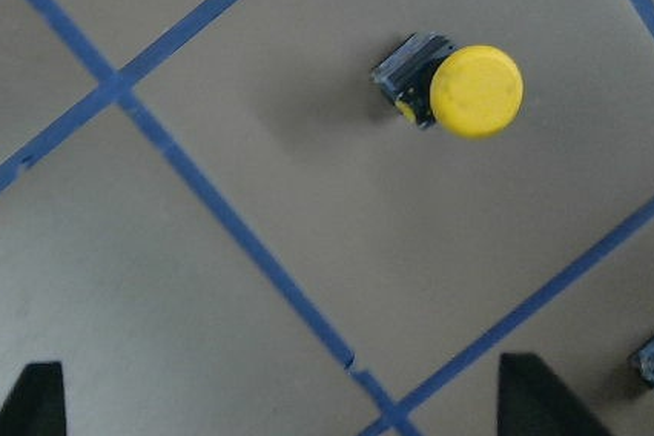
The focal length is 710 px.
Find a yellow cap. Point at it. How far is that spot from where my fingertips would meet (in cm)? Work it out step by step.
Where the fingertips would meet: at (276, 373), depth: about 16.0 cm
Yellow cap: at (475, 89), depth: about 28.2 cm
Ahead = object depth - fingertip depth = 28.2 - 16.0 = 12.2 cm
Right of the fingertips: about 8.7 cm
Down from the fingertips: about -6.8 cm
Straight-line distance = sqrt(ahead^2 + right^2 + down^2) = sqrt(12.2^2 + 8.7^2 + (-6.8)^2) = 16.5 cm
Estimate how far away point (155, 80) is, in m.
0.35
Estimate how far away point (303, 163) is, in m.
0.36
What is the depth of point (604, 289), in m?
0.40
